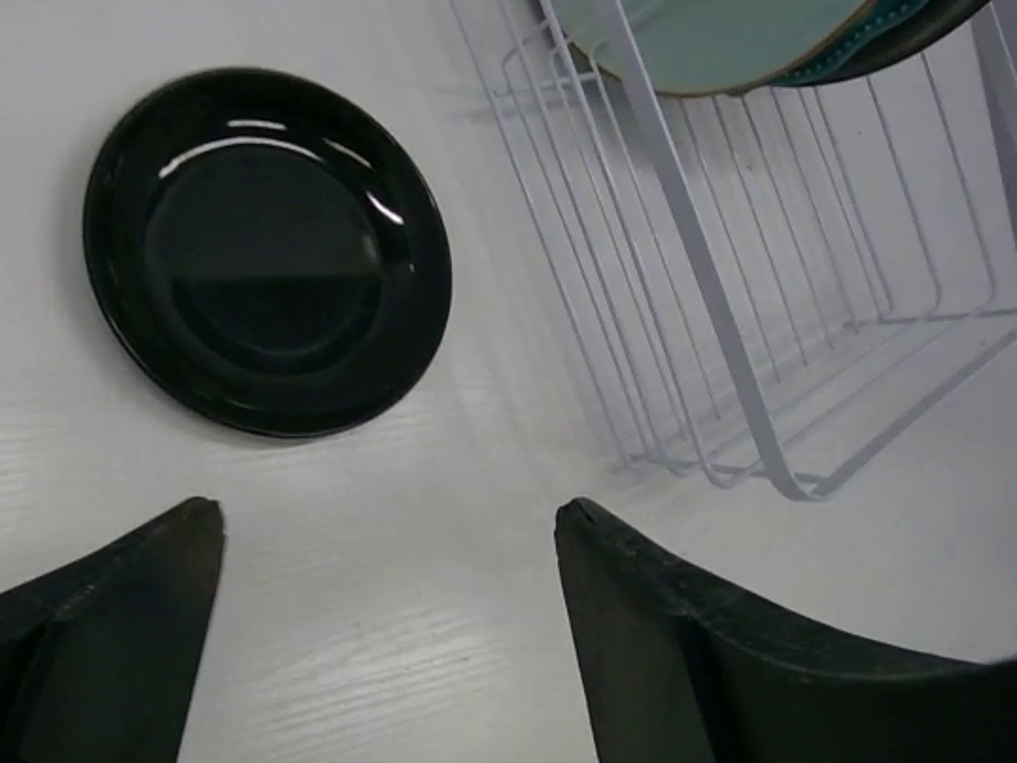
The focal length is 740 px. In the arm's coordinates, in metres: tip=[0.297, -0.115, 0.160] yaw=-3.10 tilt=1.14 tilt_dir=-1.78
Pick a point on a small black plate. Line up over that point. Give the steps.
Small black plate: at (267, 250)
Going straight down, the gripper lands at: (214, 536)
Offset right in the image ≈ 0.014 m
Offset up in the image ≈ 0.116 m
Image right, in the arm's axes = (cos(yaw), sin(yaw)) = (cos(-3.10), sin(-3.10)) = (-0.999, -0.042)
Image up, in the arm's axes = (-sin(yaw), cos(yaw)) = (0.042, -0.999)
Move = offset right × image right + offset up × image up = 0.014 × (-0.999, -0.042) + 0.116 × (0.042, -0.999) = (-0.009, -0.116) m
Target = tip + move = (0.297, -0.115) + (-0.009, -0.116) = (0.288, -0.231) m
Length of the move = √((-0.009)² + (-0.116)²) = 0.116 m
Already lined up (within 0.02 m)? 0.116 ≥ 0.02, so no
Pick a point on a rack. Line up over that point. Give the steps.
Rack: at (783, 272)
Going straight down, the gripper lands at: (214, 536)
Offset right in the image ≈ 0.354 m
Offset up in the image ≈ 0.174 m
Image right, in the arm's axes = (cos(yaw), sin(yaw)) = (cos(-3.10), sin(-3.10)) = (-0.999, -0.042)
Image up, in the arm's axes = (-sin(yaw), cos(yaw)) = (0.042, -0.999)
Move = offset right × image right + offset up × image up = 0.354 × (-0.999, -0.042) + 0.174 × (0.042, -0.999) = (-0.346, -0.189) m
Target = tip + move = (0.297, -0.115) + (-0.346, -0.189) = (-0.049, -0.304) m
Length of the move = √((-0.346)² + (-0.189)²) = 0.394 m
Already lined up (within 0.02 m)? 0.394 ≥ 0.02, so no
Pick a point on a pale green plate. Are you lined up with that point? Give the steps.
Pale green plate: at (741, 23)
Going straight down, the gripper lands at: (214, 536)
Offset right in the image ≈ 0.196 m
Offset up in the image ≈ 0.224 m
Image right, in the arm's axes = (cos(yaw), sin(yaw)) = (cos(-3.10), sin(-3.10)) = (-0.999, -0.042)
Image up, in the arm's axes = (-sin(yaw), cos(yaw)) = (0.042, -0.999)
Move = offset right × image right + offset up × image up = 0.196 × (-0.999, -0.042) + 0.224 × (0.042, -0.999) = (-0.186, -0.232) m
Target = tip + move = (0.297, -0.115) + (-0.186, -0.232) = (0.111, -0.347) m
Length of the move = √((-0.186)² + (-0.232)²) = 0.297 m
Lined up (within 0.02 m)? 0.297 ≥ 0.02, so no
